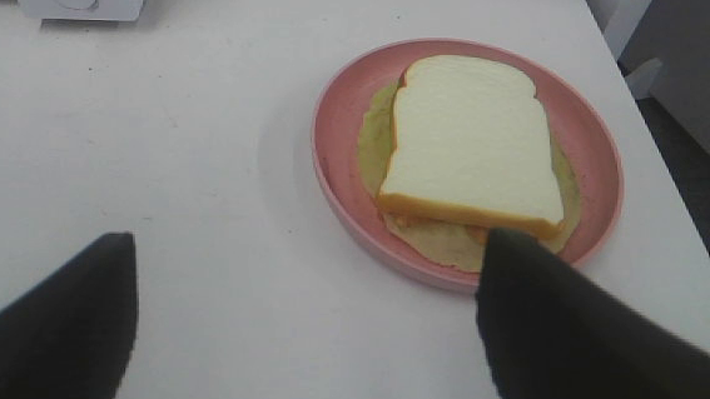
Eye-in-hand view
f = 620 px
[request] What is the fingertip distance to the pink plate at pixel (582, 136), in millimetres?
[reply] about 375 millimetres
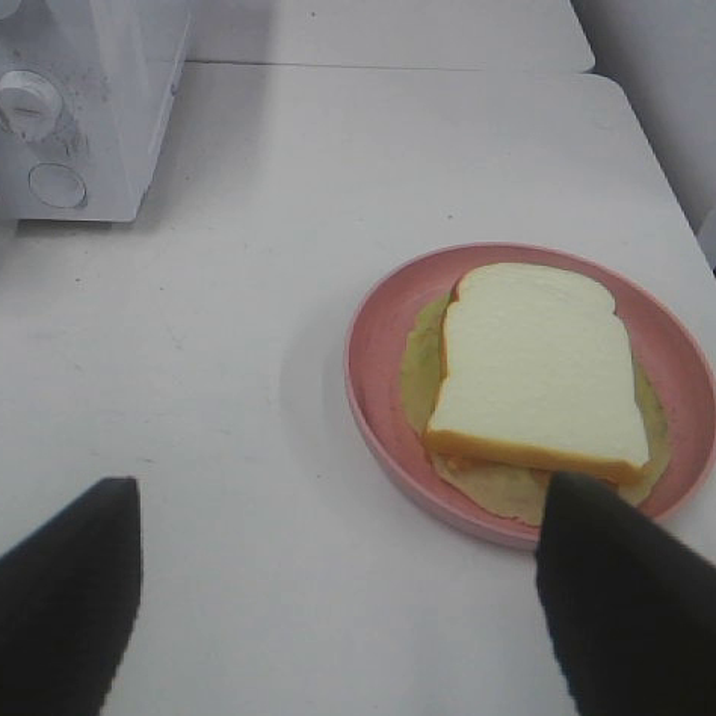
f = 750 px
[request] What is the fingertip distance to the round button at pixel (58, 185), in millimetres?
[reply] about 437 millimetres
